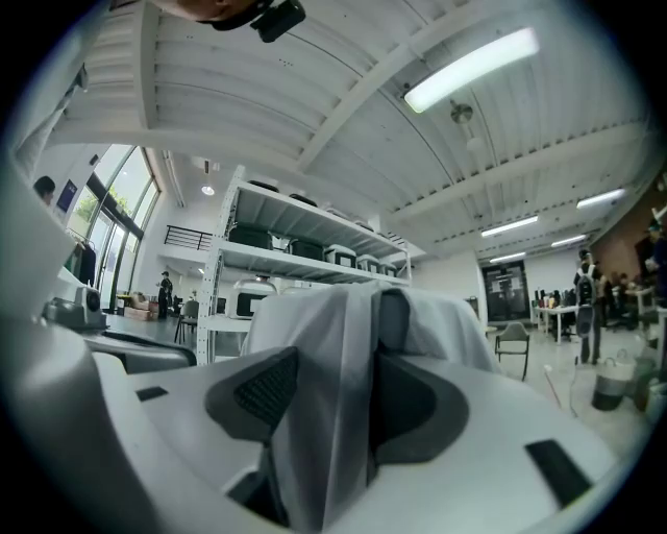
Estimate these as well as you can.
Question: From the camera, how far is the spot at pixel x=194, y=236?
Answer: The spot at pixel x=194, y=236 sits about 5056 millimeters away.

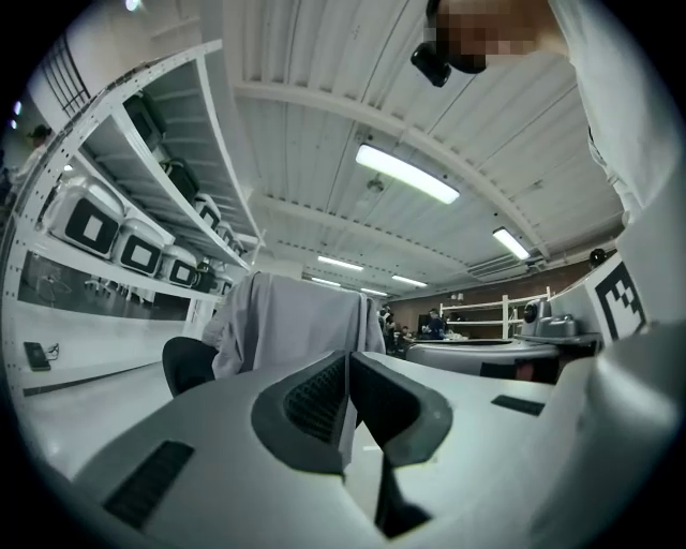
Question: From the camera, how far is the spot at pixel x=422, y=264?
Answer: The spot at pixel x=422, y=264 sits about 3875 millimeters away.

